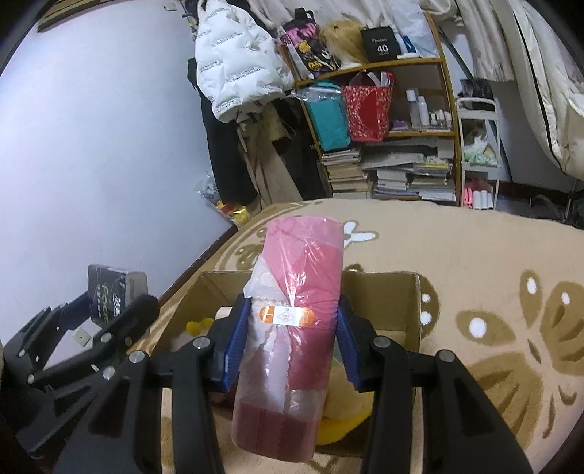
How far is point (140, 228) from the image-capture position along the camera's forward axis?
37.86 inches

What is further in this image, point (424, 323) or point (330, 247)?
point (424, 323)

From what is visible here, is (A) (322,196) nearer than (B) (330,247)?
No

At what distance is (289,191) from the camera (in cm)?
116.0

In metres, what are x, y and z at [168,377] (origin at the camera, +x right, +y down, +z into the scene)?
(-0.044, 0.048, 0.061)

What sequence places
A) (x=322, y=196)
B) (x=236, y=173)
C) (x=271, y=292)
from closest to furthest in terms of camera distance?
(x=271, y=292) < (x=236, y=173) < (x=322, y=196)

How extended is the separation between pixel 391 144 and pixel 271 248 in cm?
102.0

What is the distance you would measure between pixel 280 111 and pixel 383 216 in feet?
2.982

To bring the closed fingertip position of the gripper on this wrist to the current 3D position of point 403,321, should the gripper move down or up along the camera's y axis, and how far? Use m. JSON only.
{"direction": "down", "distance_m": 0.049}

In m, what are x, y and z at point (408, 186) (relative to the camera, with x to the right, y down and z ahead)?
(0.565, -0.269, 0.958)

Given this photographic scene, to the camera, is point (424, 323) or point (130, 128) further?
point (130, 128)

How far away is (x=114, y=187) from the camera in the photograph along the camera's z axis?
82.1 centimetres

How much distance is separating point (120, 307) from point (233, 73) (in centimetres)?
86.9

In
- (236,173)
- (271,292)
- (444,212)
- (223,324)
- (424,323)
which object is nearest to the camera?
(223,324)

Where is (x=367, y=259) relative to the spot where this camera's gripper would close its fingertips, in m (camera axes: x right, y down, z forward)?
(0.118, -0.009, 0.213)

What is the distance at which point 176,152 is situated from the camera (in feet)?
3.393

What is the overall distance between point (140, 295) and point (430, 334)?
28.5cm

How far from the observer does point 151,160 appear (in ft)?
3.086

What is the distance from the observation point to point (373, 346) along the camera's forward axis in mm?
73

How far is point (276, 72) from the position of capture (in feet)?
2.255

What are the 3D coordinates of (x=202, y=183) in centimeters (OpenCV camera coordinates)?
(-49.3, -32.3, 114.8)

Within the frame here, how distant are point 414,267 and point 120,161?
4.012 feet

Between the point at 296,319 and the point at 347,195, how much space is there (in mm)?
1095

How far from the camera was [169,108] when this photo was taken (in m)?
0.940

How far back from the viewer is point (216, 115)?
2.359ft

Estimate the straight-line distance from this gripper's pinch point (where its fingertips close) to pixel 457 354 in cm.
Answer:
20.9

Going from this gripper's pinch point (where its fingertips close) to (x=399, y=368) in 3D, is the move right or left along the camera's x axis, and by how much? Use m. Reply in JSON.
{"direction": "right", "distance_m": 0.035}
